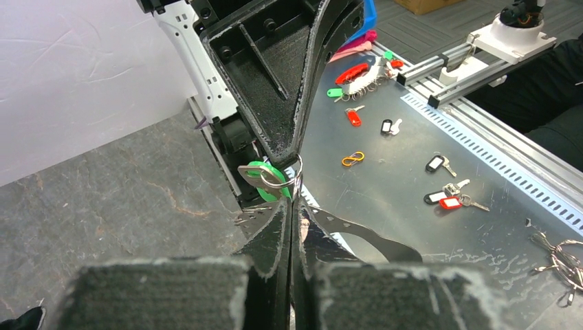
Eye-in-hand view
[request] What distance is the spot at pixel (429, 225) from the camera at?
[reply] The depth is 52.5 centimetres.
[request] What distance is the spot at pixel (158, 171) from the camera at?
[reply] The depth is 67.1 centimetres.
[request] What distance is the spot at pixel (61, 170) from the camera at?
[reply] The depth is 70.6 centimetres.
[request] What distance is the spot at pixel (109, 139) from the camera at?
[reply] The depth is 78.5 centimetres.
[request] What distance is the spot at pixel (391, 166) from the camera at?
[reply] The depth is 61.6 centimetres.
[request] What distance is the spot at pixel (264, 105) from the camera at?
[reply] The depth is 16.1 centimetres.
